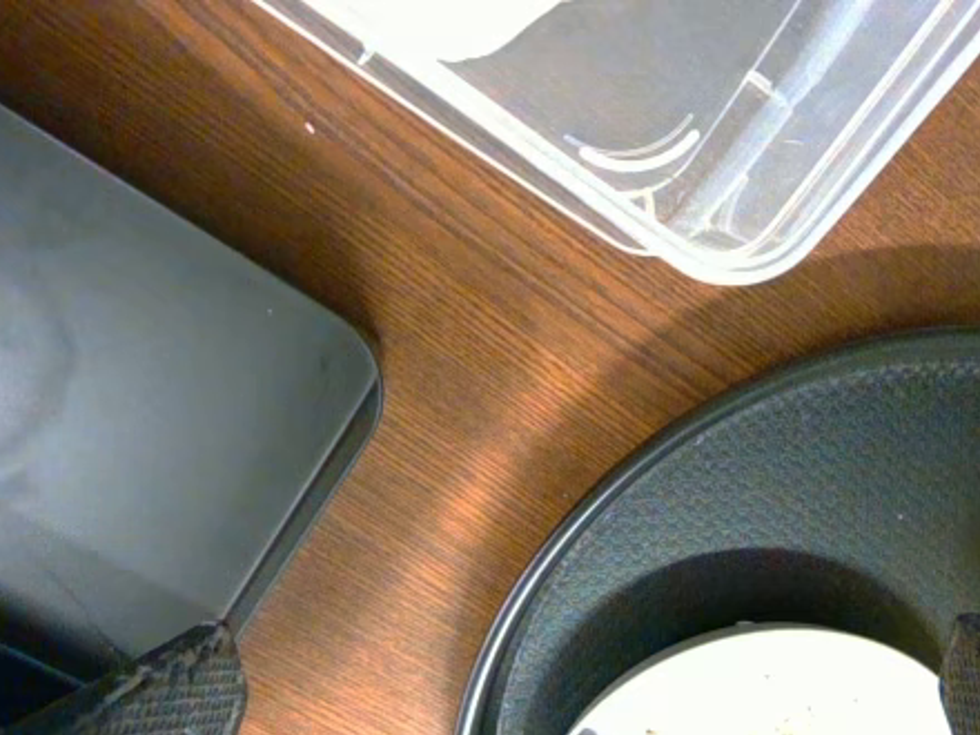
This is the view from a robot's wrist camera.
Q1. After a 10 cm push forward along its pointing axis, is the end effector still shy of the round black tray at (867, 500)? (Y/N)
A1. Y.

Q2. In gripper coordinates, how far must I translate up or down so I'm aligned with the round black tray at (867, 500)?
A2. 8.1 cm down.

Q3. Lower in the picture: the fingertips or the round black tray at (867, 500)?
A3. The fingertips.

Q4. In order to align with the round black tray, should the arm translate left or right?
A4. right

